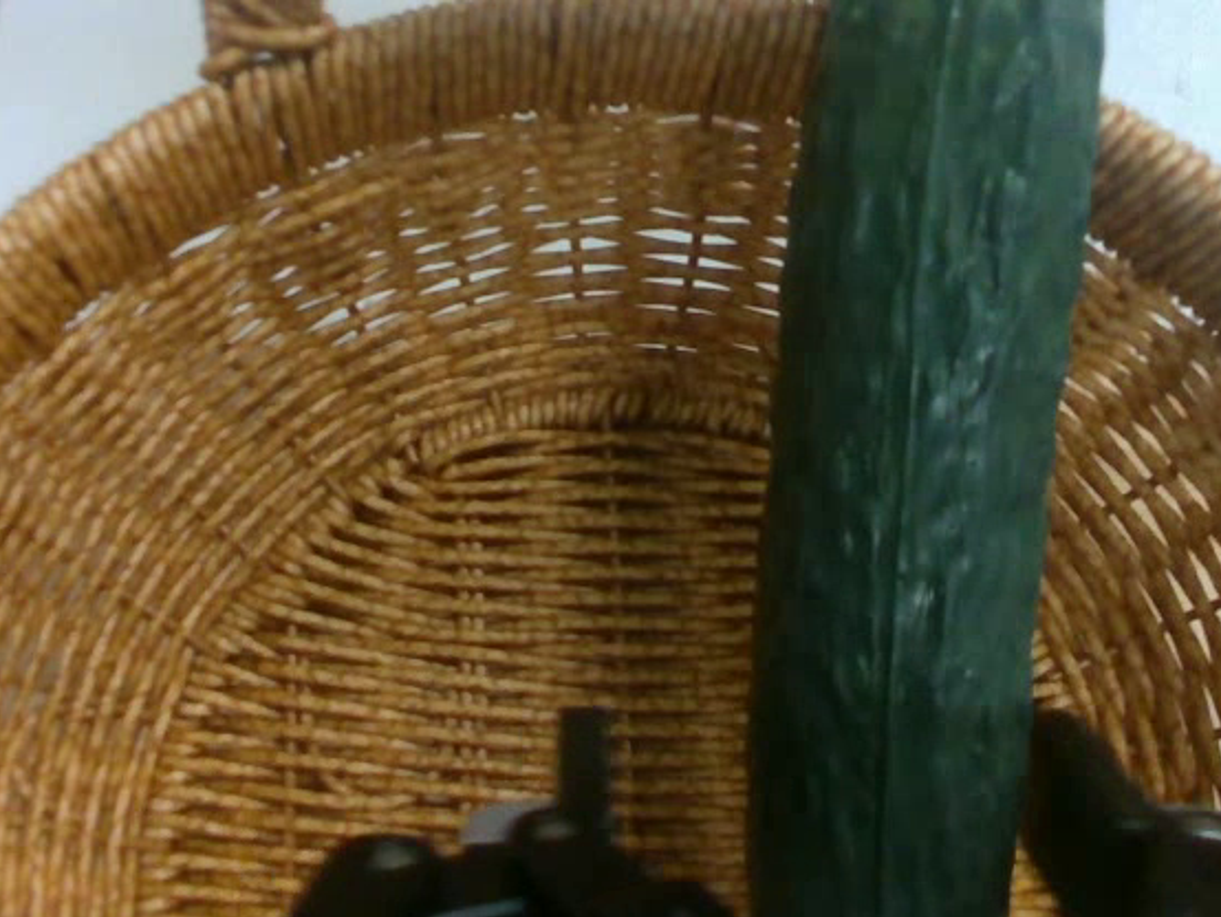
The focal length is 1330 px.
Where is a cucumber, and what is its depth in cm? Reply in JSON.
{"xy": [924, 488], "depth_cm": 17.0}
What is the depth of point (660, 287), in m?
0.256
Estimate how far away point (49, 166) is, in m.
0.308
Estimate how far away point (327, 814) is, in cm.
25.1
